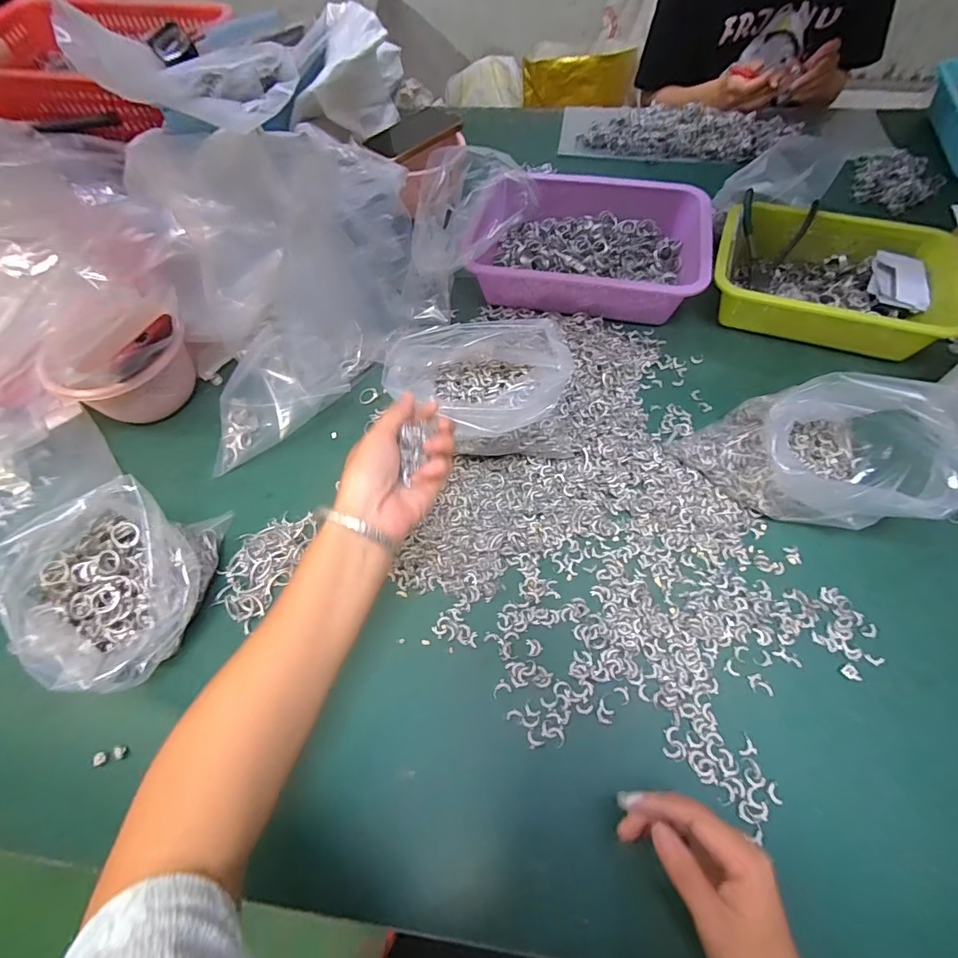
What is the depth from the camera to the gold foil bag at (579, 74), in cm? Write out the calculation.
Edge pixels: (522, 80), (634, 77)
True span parallel to the image plane: about 31.2 cm
Span in the image = sqrt((634 - 522)^2 + (80 - 77)^2) = 112 px
Focal length: about 470 px
Depth = focal length * true span / span in the image = 470 * 31.2 / 112 = 130.9 cm
